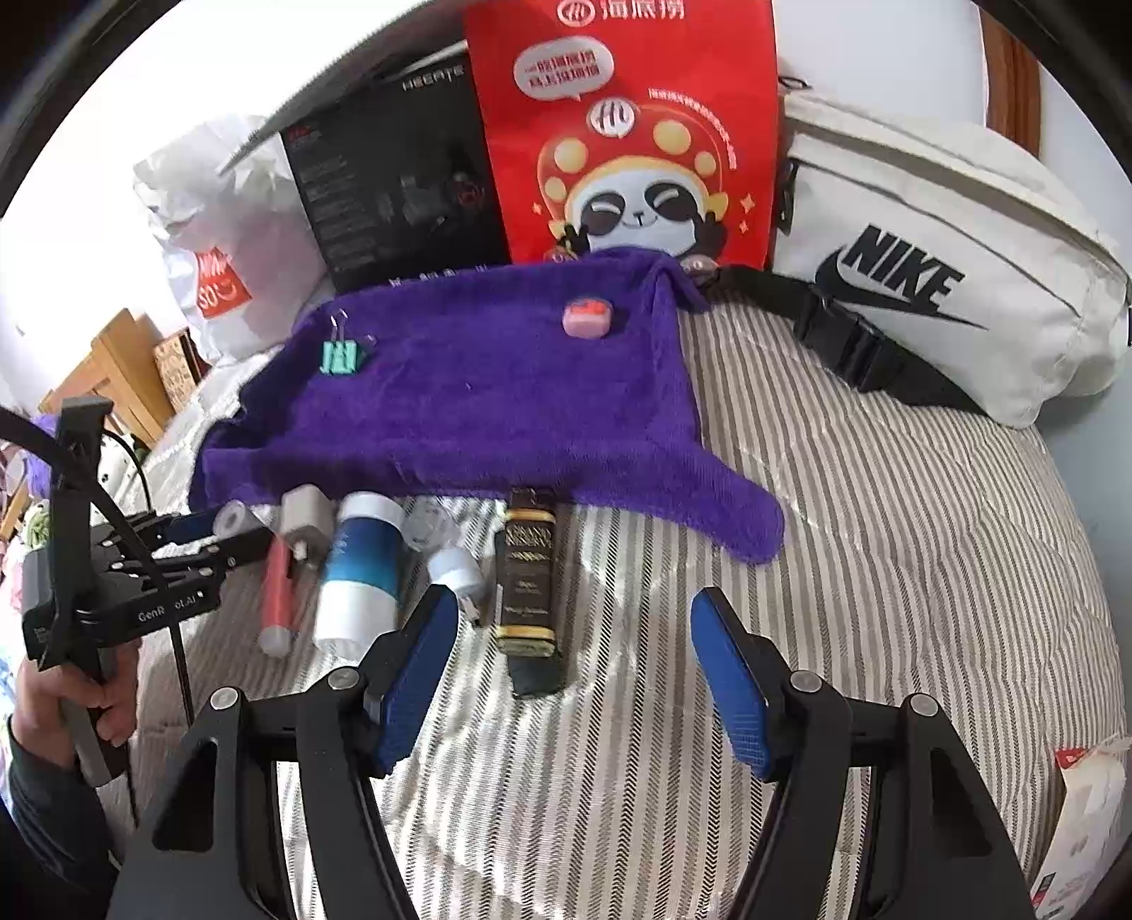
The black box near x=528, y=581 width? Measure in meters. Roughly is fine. 0.02
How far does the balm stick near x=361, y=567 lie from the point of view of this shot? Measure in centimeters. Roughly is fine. 17
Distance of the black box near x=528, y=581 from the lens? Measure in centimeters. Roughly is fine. 17
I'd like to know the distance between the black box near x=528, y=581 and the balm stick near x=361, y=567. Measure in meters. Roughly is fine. 0.07
